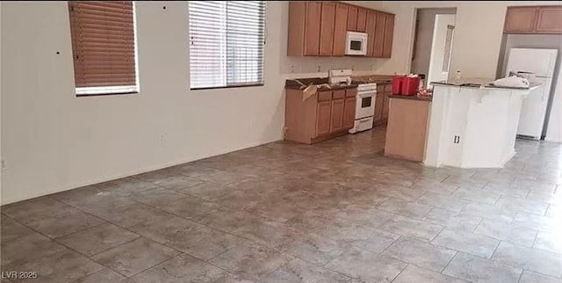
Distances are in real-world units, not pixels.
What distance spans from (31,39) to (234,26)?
2400 mm

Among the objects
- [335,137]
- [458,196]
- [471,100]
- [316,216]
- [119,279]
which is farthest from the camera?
[335,137]

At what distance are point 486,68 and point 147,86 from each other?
5.99 m

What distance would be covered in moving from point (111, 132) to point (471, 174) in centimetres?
394

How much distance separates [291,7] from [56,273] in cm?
457

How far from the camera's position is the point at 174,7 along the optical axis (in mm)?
4117

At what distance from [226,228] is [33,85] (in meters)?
2.01

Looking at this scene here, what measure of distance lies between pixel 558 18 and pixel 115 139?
22.3 feet

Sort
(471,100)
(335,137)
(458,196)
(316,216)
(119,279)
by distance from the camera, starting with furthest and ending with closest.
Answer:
(335,137) → (471,100) → (458,196) → (316,216) → (119,279)

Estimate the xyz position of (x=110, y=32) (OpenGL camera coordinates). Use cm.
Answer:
(-158, 101, -365)

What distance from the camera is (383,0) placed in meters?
7.89

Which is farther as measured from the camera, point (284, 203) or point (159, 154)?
point (159, 154)

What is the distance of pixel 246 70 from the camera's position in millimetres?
5332

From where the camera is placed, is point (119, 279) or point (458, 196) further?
point (458, 196)

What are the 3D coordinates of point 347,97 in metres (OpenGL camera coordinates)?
(1.08, 0.71, -6.38)

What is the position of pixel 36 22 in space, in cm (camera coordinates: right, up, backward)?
(-192, 93, -308)

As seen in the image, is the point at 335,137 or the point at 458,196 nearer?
the point at 458,196

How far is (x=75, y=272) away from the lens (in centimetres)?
230

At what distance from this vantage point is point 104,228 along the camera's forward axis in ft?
9.47

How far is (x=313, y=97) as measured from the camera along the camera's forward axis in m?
5.70

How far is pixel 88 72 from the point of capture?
3.58 m

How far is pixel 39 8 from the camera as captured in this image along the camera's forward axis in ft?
8.02

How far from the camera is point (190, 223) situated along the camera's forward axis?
3012 mm
